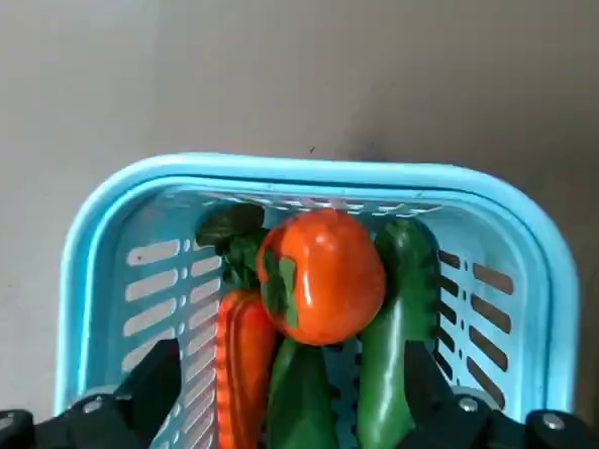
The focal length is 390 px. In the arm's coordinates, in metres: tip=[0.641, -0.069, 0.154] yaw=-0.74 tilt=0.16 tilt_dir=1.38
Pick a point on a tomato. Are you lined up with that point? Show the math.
Tomato: pixel (319, 278)
Spot straight below the gripper: (311, 307)
Error right in the picture ≈ 0.005 m
Error up in the picture ≈ 0.015 m
Picture right, in the arm's axes = (cos(yaw), sin(yaw)) = (cos(-0.74), sin(-0.74)) = (0.738, -0.674)
Picture up, in the arm's axes = (-sin(yaw), cos(yaw)) = (0.674, 0.738)
Move = error right * picture right + error up * picture up = 0.005 * (0.738, -0.674) + 0.015 * (0.674, 0.738) = (0.014, 0.008) m
Target = tip + move = (0.641, -0.069) + (0.014, 0.008) = (0.655, -0.061) m
Distance to move = sqrt(0.014^2 + 0.008^2) = 0.016 m
Lined up (within 0.02 m)? 0.016 < 0.02, so yes
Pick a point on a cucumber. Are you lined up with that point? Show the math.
Cucumber: pixel (391, 347)
Spot straight below the gripper: (311, 307)
Error right in the picture ≈ 0.048 m
Error up in the picture ≈ -0.036 m
Picture right, in the arm's axes = (cos(yaw), sin(yaw)) = (cos(-0.74), sin(-0.74)) = (0.738, -0.674)
Picture up, in the arm's axes = (-sin(yaw), cos(yaw)) = (0.674, 0.738)
Move = error right * picture right + error up * picture up = 0.048 * (0.738, -0.674) + (-0.036) * (0.674, 0.738) = (0.011, -0.059) m
Target = tip + move = (0.641, -0.069) + (0.011, -0.059) = (0.652, -0.128) m
Distance to move = sqrt(0.011^2 + (-0.059)^2) = 0.060 m
Lined up (within 0.02 m)? 0.060 >= 0.02, so no
